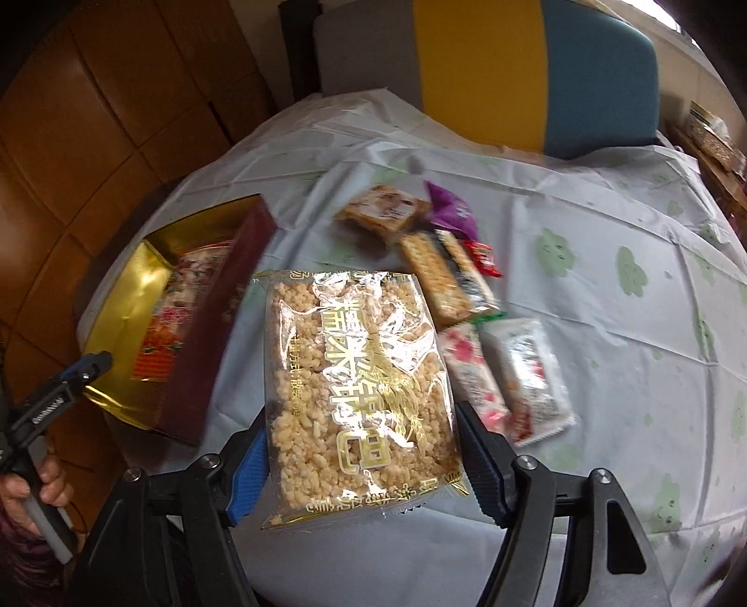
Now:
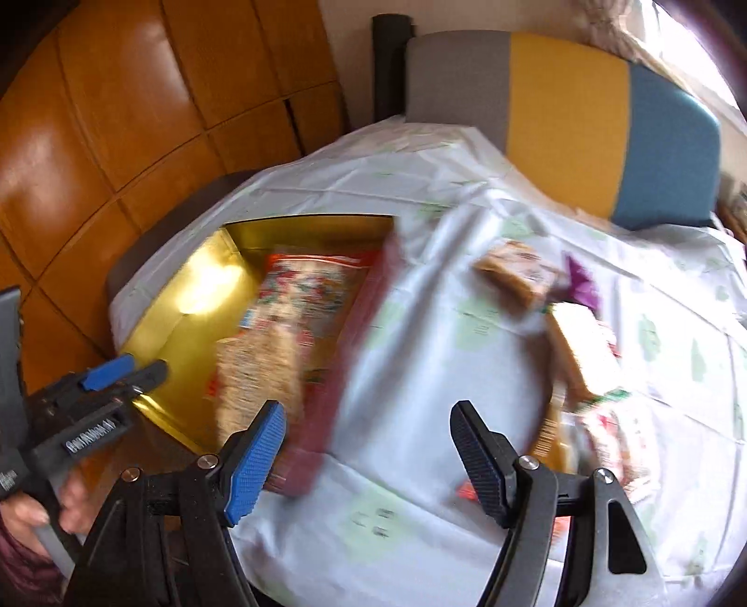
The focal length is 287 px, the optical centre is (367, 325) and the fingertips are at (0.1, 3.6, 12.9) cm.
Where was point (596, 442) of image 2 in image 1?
[457, 371]
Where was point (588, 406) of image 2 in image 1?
[443, 332]
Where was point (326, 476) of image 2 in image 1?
[212, 425]
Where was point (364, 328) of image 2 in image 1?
[233, 295]
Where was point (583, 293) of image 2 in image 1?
[444, 217]
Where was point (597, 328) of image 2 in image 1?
[461, 248]
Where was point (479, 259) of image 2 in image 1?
[340, 211]
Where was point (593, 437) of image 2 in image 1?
[451, 365]
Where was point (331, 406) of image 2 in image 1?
[206, 365]
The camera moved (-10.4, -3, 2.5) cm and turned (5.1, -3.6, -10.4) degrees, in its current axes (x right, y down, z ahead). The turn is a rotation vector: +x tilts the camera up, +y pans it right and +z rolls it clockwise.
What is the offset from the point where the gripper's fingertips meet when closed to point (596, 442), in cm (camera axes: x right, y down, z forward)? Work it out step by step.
Match in image 1: (457, 371)
Lens distortion: too large to triangulate
Depth: about 14.2 cm
Right of the camera: about 16.2 cm
Down from the camera: about 8.3 cm
From the fingertips = (right, down, depth) - fingertips = (16.2, 8.3, 14.2) - (0.1, 3.6, 12.9) = (16.1, 4.7, 1.3) cm
Between the fingers? no
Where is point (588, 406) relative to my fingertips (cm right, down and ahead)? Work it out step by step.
Match in image 1: (443, 332)
Lens distortion: too large to triangulate
Depth: about 15.9 cm
Right of the camera: about 16.4 cm
Down from the camera: about 6.0 cm
From the fingertips = (right, down, depth) - fingertips = (16.4, 6.0, 15.9) - (0.1, 3.6, 12.9) = (16.3, 2.4, 3.0) cm
Between the fingers? no
